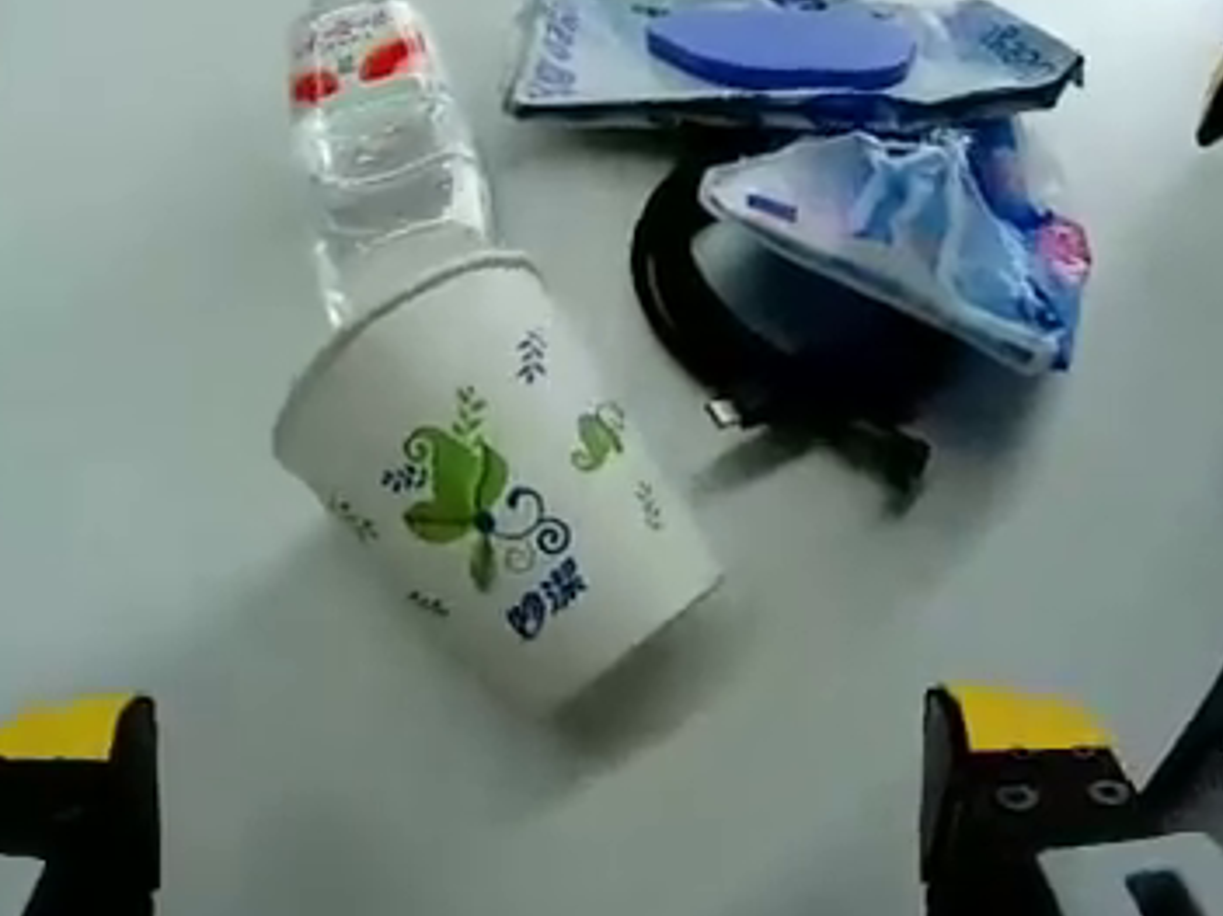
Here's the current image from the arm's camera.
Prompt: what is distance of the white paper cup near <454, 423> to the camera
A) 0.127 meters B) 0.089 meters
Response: A

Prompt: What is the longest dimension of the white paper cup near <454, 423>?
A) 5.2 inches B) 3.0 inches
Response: B

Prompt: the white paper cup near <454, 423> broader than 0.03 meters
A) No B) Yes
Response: B

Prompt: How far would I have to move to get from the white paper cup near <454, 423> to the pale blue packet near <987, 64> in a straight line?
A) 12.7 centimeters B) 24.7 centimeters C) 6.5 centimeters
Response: B

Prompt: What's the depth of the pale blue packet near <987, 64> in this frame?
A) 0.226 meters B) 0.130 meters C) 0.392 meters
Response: A

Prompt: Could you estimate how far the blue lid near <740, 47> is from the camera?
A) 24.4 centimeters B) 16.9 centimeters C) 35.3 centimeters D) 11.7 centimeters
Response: A

